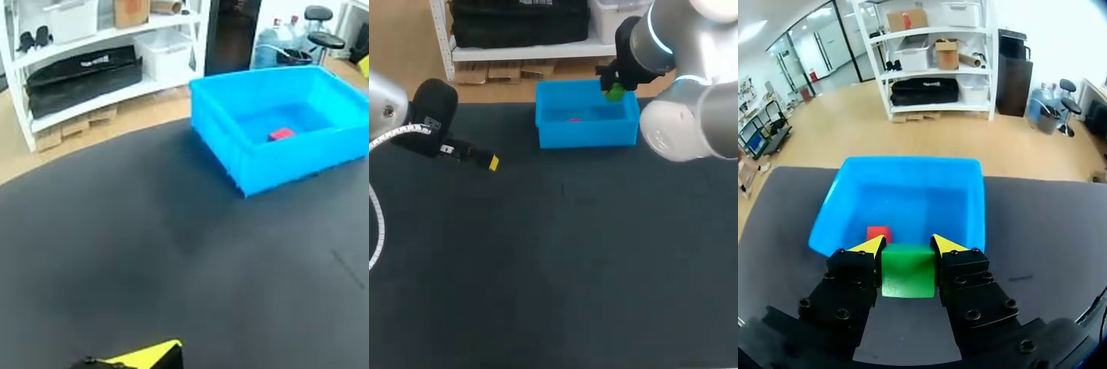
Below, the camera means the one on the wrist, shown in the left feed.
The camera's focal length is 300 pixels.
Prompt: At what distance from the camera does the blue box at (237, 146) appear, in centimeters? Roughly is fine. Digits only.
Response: 31

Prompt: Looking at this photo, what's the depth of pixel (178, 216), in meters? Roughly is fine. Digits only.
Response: 0.32

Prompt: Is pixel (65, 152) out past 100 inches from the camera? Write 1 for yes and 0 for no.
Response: 0

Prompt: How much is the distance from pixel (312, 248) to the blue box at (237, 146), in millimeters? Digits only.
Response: 131

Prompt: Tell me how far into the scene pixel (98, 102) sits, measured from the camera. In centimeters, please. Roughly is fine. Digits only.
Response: 171

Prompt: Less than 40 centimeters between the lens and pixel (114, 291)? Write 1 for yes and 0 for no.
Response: 1

